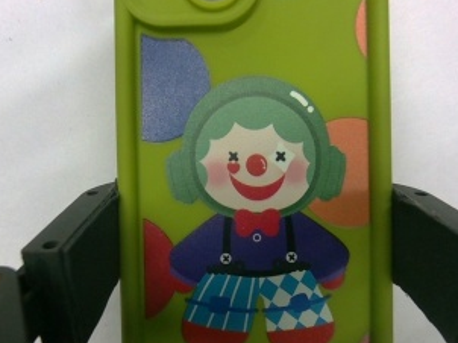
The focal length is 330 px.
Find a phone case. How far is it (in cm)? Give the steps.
Pixel: (254, 85)
Endpoints: (119, 178), (389, 176)
Size in the image = √((389 - 119)² + (178 - 176)²) = 270 px
Actual size ≈ 6.8 cm
Depth = focal length × actual size / size in the image = 330 × 6.8 / 270 = 8.3 cm
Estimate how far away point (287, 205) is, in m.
0.083
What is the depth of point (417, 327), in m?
0.117
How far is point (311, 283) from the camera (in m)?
0.084
